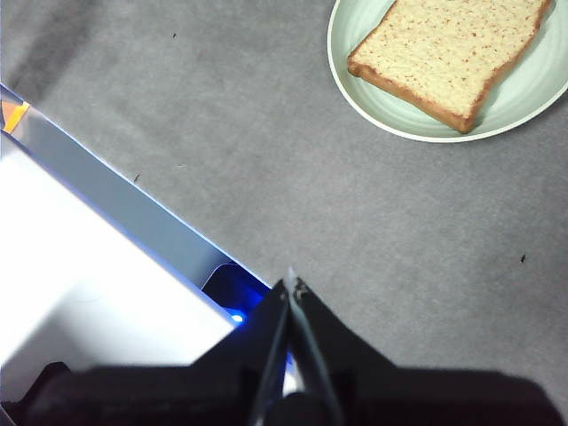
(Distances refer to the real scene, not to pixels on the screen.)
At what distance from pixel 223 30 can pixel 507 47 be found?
0.856 feet

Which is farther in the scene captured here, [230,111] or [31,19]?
[31,19]

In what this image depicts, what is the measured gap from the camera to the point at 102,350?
366 mm

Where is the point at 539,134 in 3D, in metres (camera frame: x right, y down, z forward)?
(0.191, -0.060, 0.309)

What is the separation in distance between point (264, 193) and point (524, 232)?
20.8cm

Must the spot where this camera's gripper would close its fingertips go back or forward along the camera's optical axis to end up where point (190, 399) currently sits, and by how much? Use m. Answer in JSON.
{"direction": "back", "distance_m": 0.081}

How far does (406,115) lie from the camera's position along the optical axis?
335mm

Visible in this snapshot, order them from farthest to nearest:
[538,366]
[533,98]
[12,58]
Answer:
[12,58], [533,98], [538,366]

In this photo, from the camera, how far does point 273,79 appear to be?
0.379m

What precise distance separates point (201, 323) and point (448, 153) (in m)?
0.250

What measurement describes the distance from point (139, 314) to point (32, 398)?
129 millimetres

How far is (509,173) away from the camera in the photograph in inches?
12.15

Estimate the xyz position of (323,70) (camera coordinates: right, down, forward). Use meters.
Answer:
(0.030, -0.130, 0.367)

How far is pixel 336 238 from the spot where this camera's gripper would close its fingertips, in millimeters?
204

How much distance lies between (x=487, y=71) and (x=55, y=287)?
0.430m

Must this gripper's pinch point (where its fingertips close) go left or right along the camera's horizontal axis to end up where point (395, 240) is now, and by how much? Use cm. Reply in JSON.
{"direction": "right", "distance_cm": 8.4}

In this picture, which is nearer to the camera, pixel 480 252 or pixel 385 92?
pixel 480 252

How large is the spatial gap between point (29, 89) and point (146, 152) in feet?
0.625

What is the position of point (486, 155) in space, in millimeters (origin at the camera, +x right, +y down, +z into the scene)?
(154, -44, 316)

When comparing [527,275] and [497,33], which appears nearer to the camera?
[527,275]

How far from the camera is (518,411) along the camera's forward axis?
54 mm

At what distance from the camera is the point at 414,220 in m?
0.321

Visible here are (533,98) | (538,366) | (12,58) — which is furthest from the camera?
(12,58)

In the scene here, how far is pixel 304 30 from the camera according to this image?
380mm

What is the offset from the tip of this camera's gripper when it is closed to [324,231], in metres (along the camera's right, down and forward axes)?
(0.028, -0.010, 0.205)

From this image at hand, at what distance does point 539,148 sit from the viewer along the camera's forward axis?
0.307m

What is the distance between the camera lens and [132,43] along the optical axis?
439 mm
